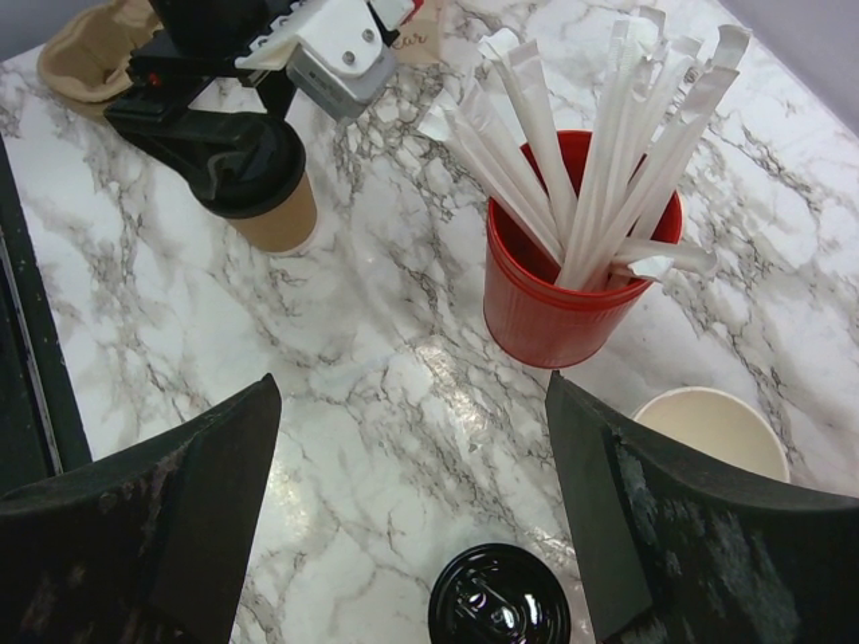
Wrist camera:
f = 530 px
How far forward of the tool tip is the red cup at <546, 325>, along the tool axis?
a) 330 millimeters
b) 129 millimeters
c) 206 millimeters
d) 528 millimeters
b) 129 millimeters
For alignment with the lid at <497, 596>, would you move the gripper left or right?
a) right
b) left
a) right
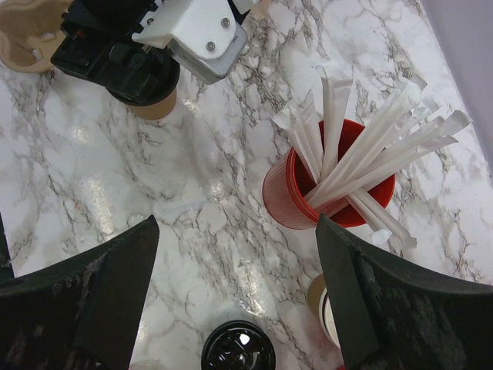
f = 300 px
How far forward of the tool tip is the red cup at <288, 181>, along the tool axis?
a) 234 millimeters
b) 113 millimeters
b) 113 millimeters
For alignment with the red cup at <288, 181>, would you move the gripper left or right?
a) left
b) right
b) right
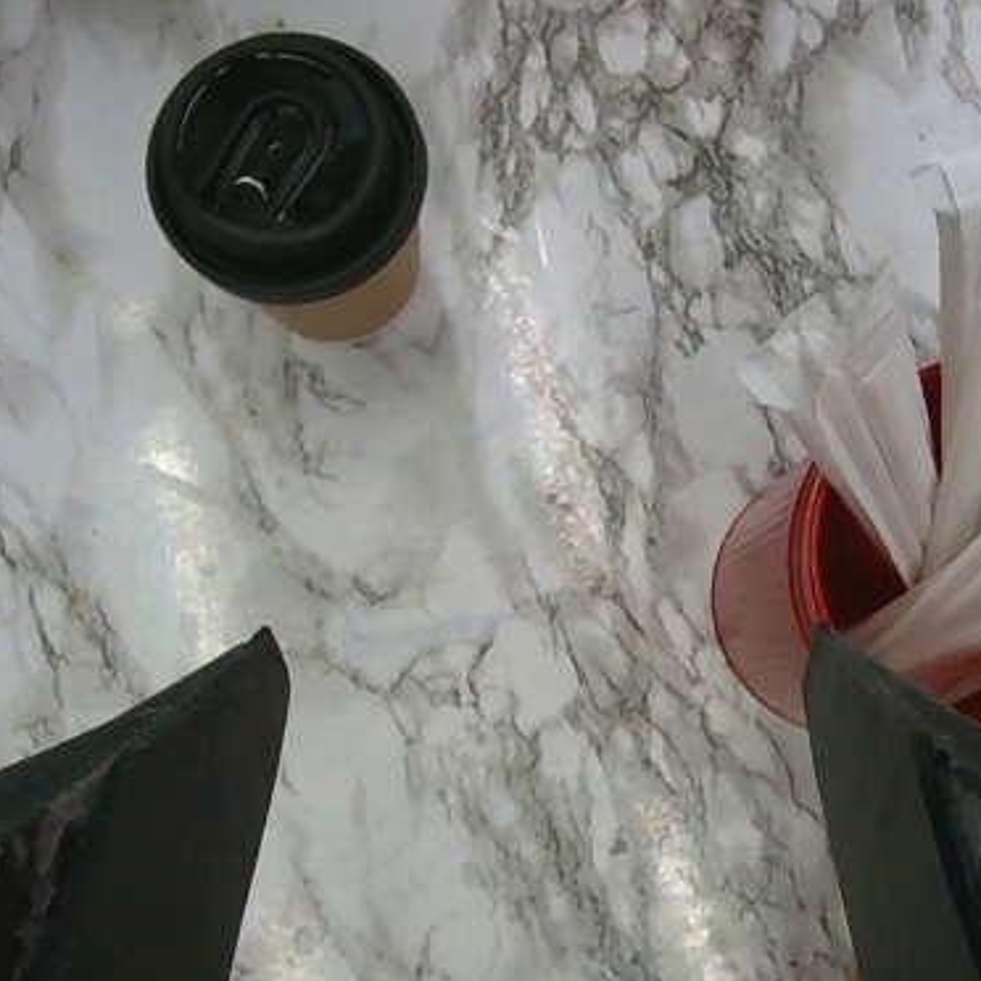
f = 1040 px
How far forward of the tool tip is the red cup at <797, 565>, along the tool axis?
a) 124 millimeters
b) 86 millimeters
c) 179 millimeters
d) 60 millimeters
b) 86 millimeters
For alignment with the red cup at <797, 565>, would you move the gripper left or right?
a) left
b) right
b) right
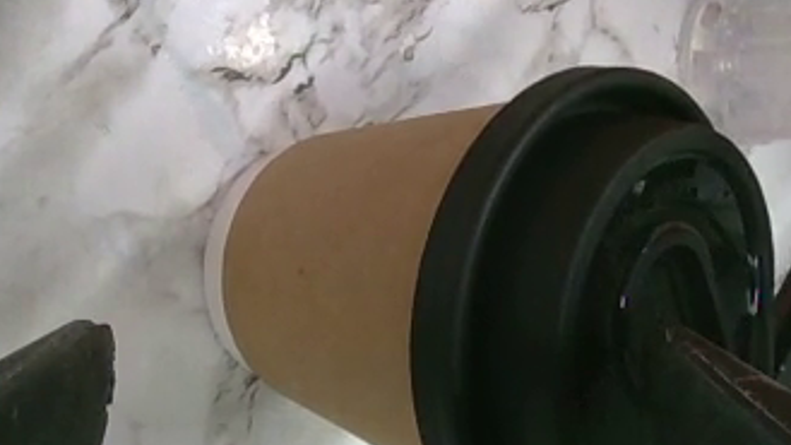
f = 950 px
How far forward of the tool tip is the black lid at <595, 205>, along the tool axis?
11 millimeters
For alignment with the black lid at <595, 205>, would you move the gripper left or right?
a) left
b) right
b) right
